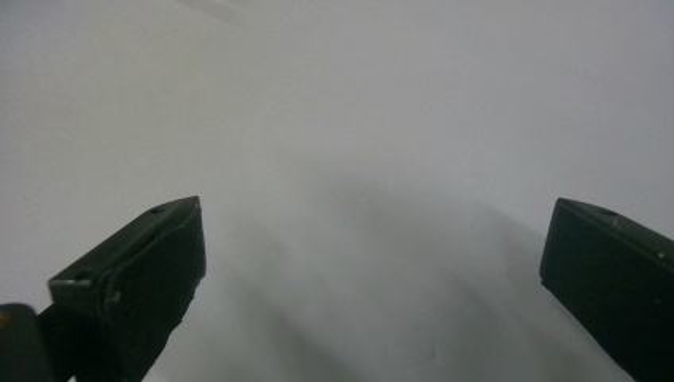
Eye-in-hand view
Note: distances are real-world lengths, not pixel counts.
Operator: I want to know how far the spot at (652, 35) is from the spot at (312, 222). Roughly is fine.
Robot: About 205 mm.
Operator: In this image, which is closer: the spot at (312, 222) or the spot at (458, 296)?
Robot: The spot at (458, 296) is nearer the lens.
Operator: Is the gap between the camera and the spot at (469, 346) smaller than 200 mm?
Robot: yep
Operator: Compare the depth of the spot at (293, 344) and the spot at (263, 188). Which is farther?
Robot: The spot at (263, 188) is the more distant one.
